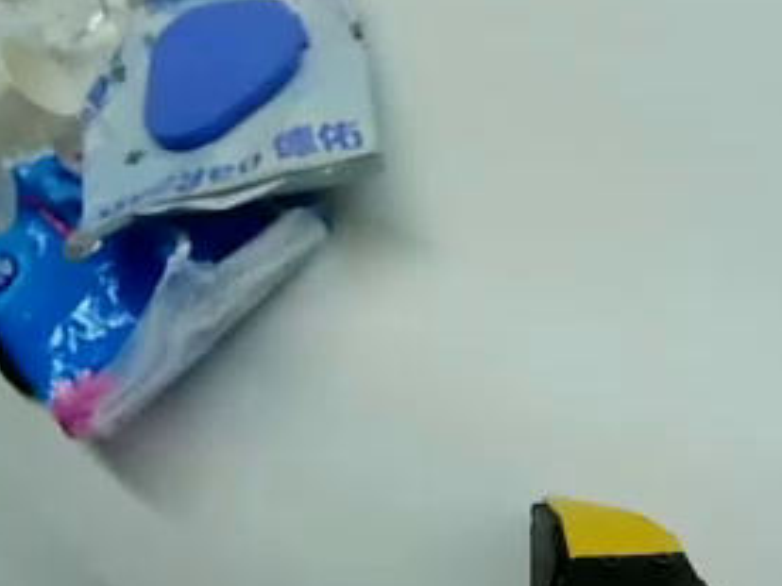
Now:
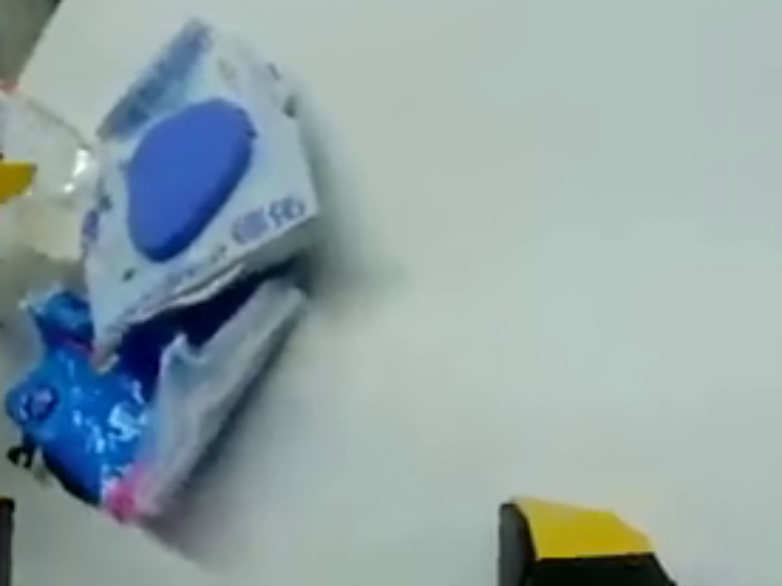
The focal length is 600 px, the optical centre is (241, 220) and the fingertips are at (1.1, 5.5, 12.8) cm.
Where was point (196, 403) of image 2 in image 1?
[187, 322]
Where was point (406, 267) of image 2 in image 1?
[442, 233]
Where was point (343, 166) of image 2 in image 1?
[398, 106]
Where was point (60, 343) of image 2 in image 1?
[34, 213]
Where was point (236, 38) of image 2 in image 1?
out of view
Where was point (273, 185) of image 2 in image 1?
[326, 106]
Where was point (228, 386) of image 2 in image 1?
[222, 311]
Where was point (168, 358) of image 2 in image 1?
[175, 265]
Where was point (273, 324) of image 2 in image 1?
[287, 255]
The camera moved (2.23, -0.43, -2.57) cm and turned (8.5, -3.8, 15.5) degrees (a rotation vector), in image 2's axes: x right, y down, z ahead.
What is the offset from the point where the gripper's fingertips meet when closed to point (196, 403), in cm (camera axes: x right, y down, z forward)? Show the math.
In image 1: (187, 322)
Lens distortion: small
Without the rotation = (187, 322) rotated by (-8.5, 3.8, -15.5) degrees = (268, 421)
Shift in x = 268 - 196 = 72 px
Pixels from centre = 268 - 241 = 27 px
Depth = (focal length * move right - pixels from centre * move ahead) / shift = (600 * 2.23 - 27 * (-2.57)) / 72 = (1338 - (-69.39)) / 72 = 1407.39 / 72 = 19.5 cm
Right of the camera ≈ -1.5 cm
Down from the camera ≈ 6.2 cm
Offset = (right, down, depth) - fingertips = (-1.5, 6.2, 19.5) - (1.1, 5.5, 12.8) = (-2.6, 0.7, 6.7) cm
Would the fingertips close on that exact spot? no
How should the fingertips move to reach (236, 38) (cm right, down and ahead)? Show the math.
In image 1: out of view, so can't triangulate
Depth ≈ 33.0 cm
Right of the camera ≈ -0.3 cm
Down from the camera ≈ -10.4 cm
Offset = (right, down, depth) - fingertips = (-0.3, -10.4, 33.0) - (1.1, 5.5, 12.8) = (-1.4, -15.9, 20.2) cm
Would the fingertips close on that exact spot? no
